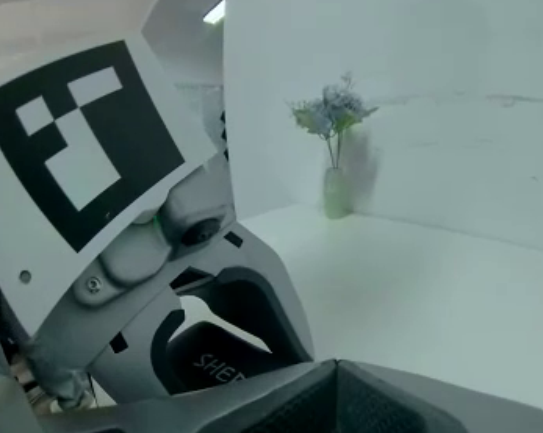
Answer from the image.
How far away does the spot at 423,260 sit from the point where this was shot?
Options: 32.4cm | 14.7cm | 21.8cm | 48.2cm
32.4cm
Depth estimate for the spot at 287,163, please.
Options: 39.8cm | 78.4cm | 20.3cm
78.4cm
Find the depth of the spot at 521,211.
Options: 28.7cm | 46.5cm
28.7cm
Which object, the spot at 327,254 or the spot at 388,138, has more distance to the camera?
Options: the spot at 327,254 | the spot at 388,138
the spot at 388,138
